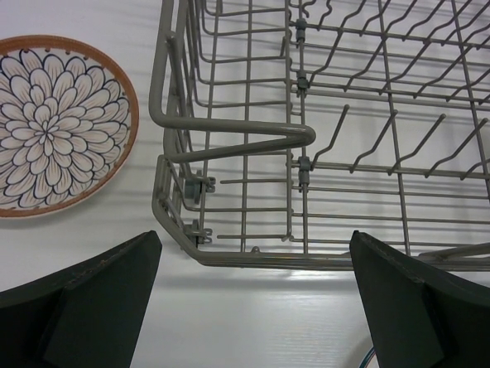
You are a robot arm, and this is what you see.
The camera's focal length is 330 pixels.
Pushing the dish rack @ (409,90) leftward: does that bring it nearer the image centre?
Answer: Yes
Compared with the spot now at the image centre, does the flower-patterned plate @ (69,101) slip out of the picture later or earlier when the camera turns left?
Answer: Later
